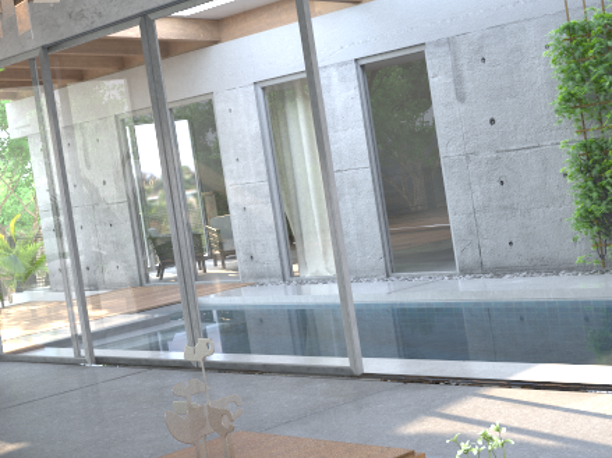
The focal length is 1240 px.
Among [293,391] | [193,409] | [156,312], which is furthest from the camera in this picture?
[156,312]

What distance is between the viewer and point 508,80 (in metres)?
12.1

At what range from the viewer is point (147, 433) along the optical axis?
736cm

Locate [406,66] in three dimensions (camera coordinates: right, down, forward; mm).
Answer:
(1083, -1759, 13238)

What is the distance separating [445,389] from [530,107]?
209 inches

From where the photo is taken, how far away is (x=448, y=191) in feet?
42.5

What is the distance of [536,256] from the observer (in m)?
12.2

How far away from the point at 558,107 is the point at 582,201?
2.93ft

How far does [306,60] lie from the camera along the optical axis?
8080 mm

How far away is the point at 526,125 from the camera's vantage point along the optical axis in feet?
39.4

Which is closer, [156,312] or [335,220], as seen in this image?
[335,220]

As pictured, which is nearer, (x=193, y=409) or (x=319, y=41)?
(x=193, y=409)

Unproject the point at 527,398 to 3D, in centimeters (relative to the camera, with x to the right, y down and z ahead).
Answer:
(120, 92, 669)

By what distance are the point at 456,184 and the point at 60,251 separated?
169 inches

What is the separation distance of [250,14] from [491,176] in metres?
4.70

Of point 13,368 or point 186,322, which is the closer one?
point 186,322

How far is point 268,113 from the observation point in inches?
334

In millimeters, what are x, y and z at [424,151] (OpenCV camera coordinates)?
(1275, -840, 13224)

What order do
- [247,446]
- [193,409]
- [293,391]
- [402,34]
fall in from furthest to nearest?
[402,34] > [293,391] > [247,446] > [193,409]

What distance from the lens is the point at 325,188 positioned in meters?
8.13

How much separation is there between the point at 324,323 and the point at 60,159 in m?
3.33

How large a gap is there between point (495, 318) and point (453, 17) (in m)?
3.73

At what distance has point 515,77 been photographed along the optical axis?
12.0 m
